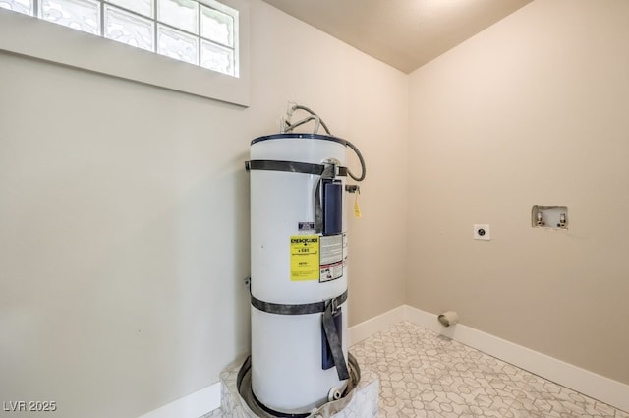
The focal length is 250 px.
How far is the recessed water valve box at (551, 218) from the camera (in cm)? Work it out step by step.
Edges: (531, 216), (568, 217)
Physical size ≈ 20.3 cm
Size in pixels = √((568 - 531)² + (217 - 216)²) = 37 px
Distance = focal length · physical size / size in pixels = 250 · 20.3 / 37 = 137.2 cm
